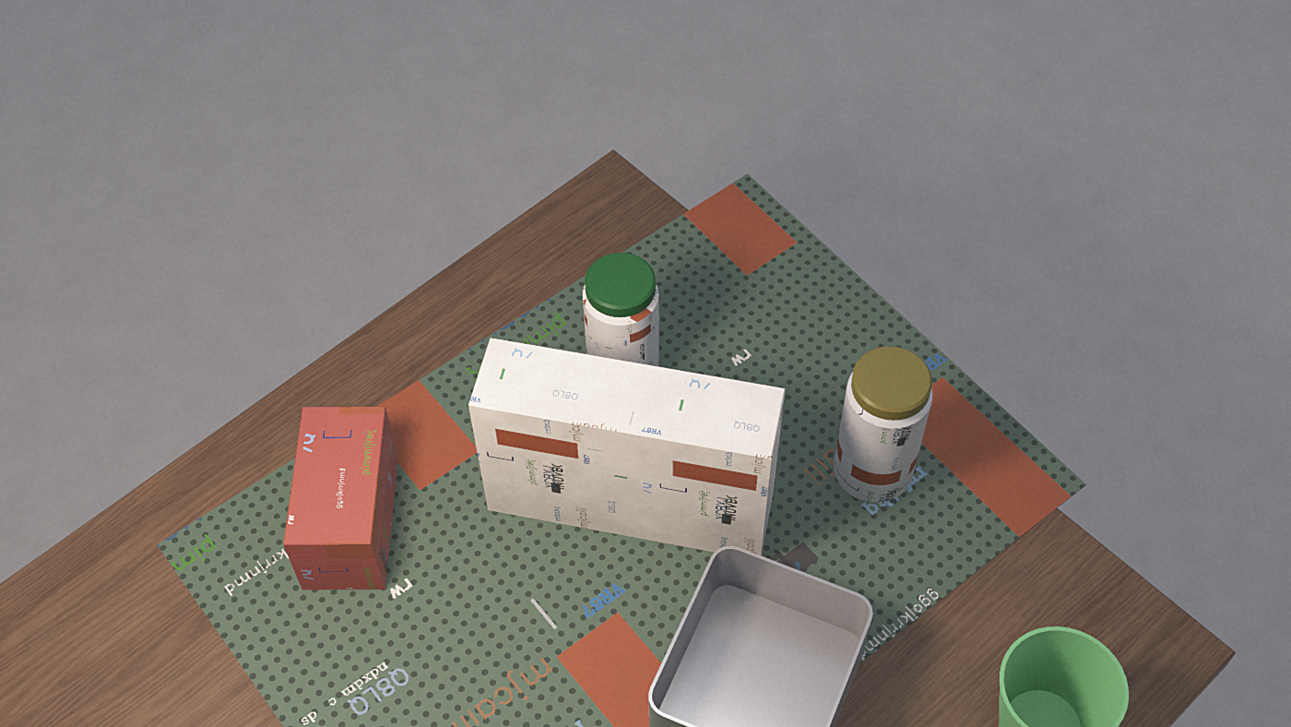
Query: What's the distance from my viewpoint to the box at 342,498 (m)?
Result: 1.22 metres
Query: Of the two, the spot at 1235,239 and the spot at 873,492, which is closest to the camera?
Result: the spot at 873,492
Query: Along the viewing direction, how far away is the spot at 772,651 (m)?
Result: 1.23 metres
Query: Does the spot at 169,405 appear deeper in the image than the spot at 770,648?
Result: yes
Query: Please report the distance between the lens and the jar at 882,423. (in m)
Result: 1.20 metres
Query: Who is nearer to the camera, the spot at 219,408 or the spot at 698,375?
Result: the spot at 698,375
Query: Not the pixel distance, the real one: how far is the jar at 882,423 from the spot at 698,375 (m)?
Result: 0.14 metres
